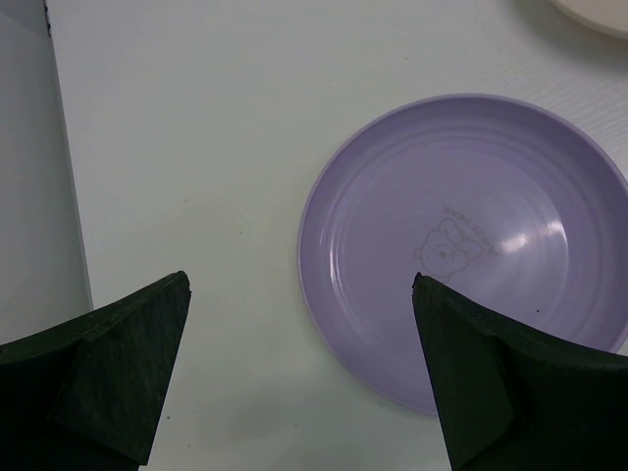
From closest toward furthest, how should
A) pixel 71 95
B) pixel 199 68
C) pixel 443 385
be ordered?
pixel 443 385
pixel 199 68
pixel 71 95

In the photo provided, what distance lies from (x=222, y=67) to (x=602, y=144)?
306mm

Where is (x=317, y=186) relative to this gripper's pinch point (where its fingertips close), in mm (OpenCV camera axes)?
(6, -53, 120)

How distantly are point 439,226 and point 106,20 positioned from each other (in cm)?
43.8

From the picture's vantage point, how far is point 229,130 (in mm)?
338

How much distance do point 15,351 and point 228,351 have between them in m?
0.237

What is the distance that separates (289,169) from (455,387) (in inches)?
9.18

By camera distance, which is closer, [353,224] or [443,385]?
[443,385]

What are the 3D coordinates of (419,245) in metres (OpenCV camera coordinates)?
(0.068, 0.007, 0.257)

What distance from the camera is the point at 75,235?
485mm

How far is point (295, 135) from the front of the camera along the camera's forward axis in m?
0.312

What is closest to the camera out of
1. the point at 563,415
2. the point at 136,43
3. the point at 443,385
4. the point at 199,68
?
the point at 563,415

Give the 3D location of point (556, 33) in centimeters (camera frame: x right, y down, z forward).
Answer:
(15.8, -13.4, 25.2)

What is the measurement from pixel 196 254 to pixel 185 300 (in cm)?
18.9

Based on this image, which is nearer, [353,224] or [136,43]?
[353,224]

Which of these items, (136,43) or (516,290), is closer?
(516,290)

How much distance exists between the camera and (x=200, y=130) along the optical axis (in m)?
0.350

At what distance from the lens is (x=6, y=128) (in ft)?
1.512

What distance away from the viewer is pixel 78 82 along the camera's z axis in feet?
1.421

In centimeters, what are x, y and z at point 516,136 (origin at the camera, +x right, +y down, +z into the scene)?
(12.5, -6.2, 24.0)

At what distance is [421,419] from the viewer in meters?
0.243

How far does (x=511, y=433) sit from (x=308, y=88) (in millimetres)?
293

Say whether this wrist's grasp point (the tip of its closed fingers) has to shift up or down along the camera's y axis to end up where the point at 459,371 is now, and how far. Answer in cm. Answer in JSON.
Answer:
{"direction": "down", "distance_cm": 1.8}

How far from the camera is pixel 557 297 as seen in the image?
0.731 ft

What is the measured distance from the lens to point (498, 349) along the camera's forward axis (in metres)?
0.080

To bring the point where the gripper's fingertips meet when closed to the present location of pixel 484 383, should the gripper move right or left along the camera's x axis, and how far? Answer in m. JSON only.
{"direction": "right", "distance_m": 0.045}

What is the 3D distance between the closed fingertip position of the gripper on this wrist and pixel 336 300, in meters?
0.122
